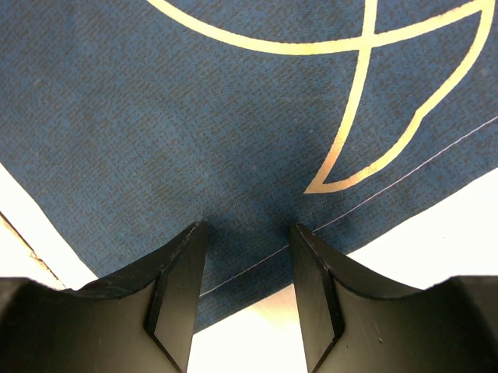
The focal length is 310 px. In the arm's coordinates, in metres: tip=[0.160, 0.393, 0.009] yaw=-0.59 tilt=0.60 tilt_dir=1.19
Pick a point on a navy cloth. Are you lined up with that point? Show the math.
Navy cloth: pixel (145, 127)
Going straight down, the gripper lands at: (247, 226)
Gap right in the image ≈ -0.048 m
Gap up in the image ≈ 0.048 m
Image right, in the arm's axes = (cos(yaw), sin(yaw)) = (cos(-0.59), sin(-0.59)) = (0.831, -0.556)
Image up, in the arm's axes = (-sin(yaw), cos(yaw)) = (0.556, 0.831)
Move = gap right × image right + gap up × image up = -0.048 × (0.831, -0.556) + 0.048 × (0.556, 0.831) = (-0.013, 0.067) m
Goal = tip + move = (0.160, 0.393) + (-0.013, 0.067) = (0.147, 0.460) m
Distance to move = √((-0.013)² + 0.067²) = 0.068 m
Lined up (within 0.02 m)? 0.068 ≥ 0.02, so no
